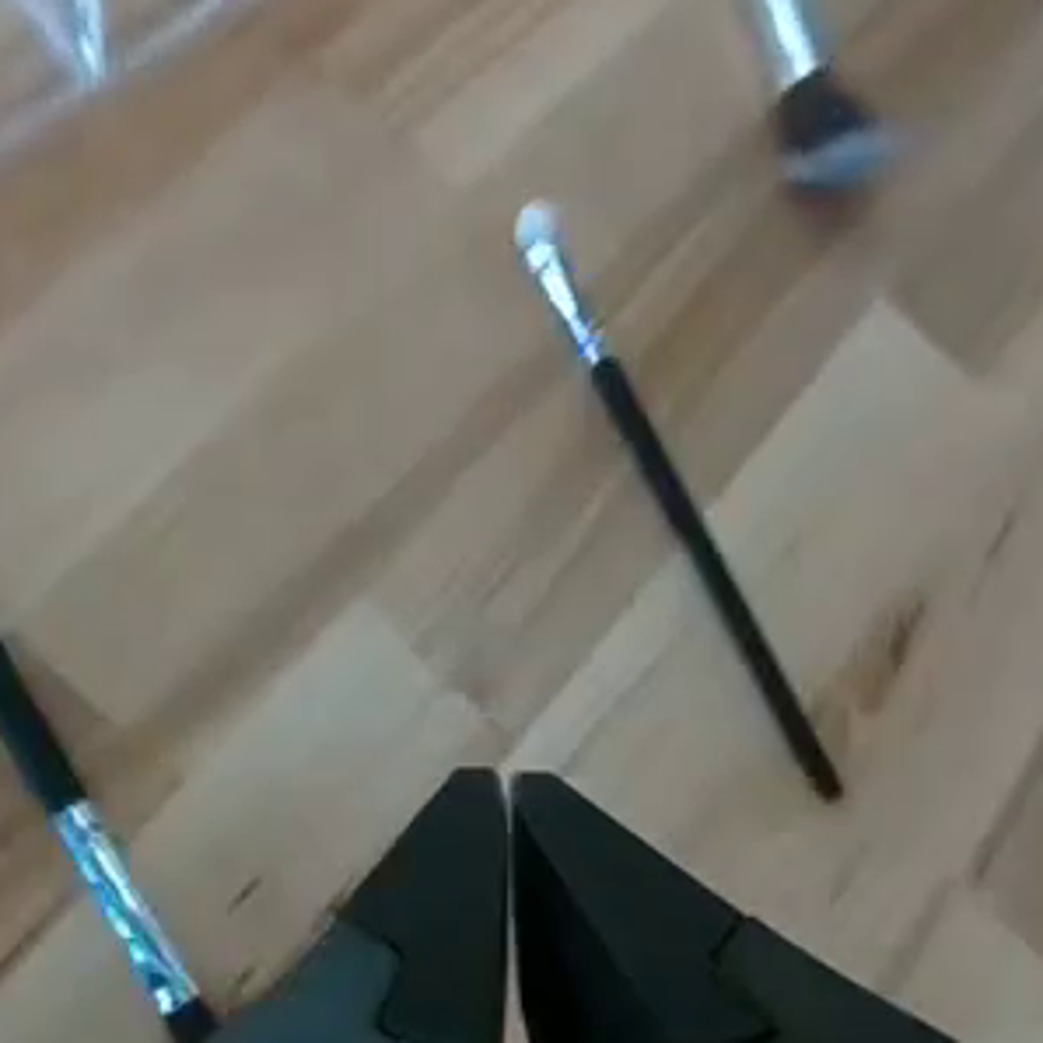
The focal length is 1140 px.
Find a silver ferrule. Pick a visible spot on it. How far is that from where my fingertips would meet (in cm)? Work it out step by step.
Where the fingertips would meet: pixel (522, 832), depth ≈ 11.0 cm
Silver ferrule: pixel (78, 827), depth ≈ 20.8 cm
Ahead = object depth - fingertip depth = 20.8 - 11.0 = 9.8 cm
Right of the fingertips ≈ -7.2 cm
Down from the fingertips ≈ 1.6 cm
Straight-line distance = √(ahead² + right² + down²) = √(9.8² + (-7.2)² + 1.6²) = 12.3 cm
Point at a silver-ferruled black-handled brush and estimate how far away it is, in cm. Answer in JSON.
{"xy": [834, 138], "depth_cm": 27.3}
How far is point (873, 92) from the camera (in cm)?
28.4
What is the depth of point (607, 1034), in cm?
7.4
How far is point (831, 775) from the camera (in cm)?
24.0
